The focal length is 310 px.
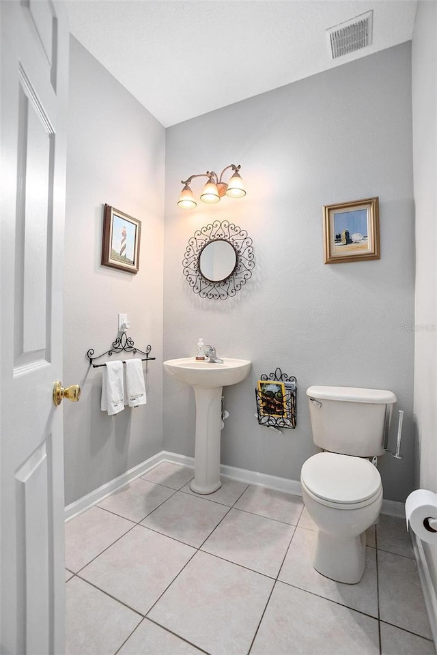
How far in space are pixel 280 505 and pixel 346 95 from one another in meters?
2.57

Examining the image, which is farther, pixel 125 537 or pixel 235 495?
pixel 235 495

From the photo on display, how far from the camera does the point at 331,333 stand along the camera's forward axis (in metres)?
1.93

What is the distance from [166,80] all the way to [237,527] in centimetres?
281

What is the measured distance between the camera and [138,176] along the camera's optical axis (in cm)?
227

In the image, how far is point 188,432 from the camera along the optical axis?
2.42 metres

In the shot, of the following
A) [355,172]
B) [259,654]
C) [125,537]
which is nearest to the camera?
[259,654]

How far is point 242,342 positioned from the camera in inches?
86.5

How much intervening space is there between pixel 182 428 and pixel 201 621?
4.44 ft

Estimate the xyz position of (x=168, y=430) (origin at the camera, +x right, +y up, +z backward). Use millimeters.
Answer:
(-401, -838, -2506)

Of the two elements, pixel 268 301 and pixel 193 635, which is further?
pixel 268 301

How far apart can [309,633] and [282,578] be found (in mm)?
240

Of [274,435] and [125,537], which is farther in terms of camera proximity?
[274,435]

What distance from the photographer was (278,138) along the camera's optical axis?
6.97 feet

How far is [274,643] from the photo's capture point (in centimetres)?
107

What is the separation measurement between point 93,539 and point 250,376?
1.28 m

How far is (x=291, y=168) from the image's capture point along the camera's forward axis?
2070 millimetres

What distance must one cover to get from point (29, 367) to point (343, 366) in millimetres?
1702

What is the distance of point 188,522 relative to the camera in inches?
67.7

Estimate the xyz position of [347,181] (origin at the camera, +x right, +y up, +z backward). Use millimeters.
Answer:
(798, 899, -1906)

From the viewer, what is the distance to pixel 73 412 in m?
1.78

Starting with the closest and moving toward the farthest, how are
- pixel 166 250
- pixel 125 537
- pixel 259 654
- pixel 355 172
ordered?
pixel 259 654 → pixel 125 537 → pixel 355 172 → pixel 166 250

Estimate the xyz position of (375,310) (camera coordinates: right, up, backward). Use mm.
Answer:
(923, 103, -1821)
